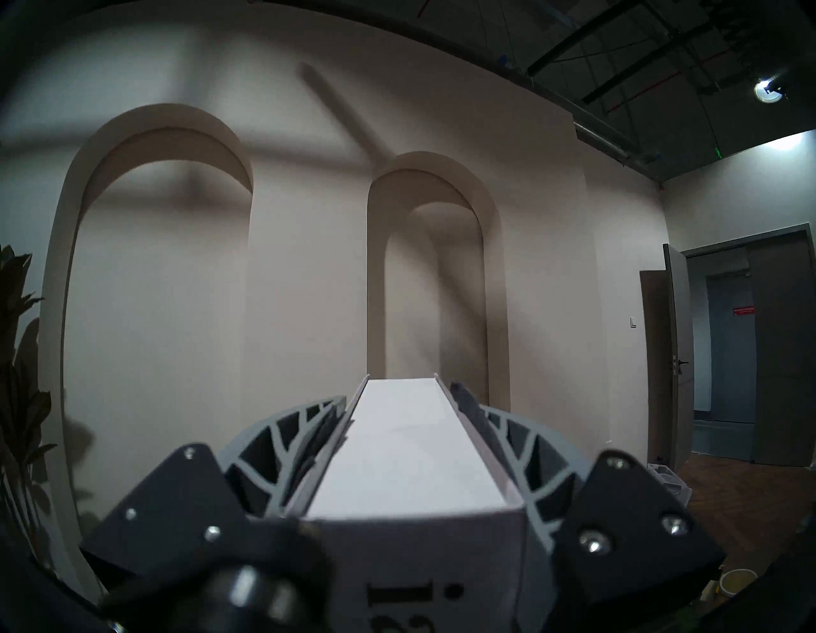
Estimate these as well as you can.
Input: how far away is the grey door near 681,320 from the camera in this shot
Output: Its depth is about 2.470 m.
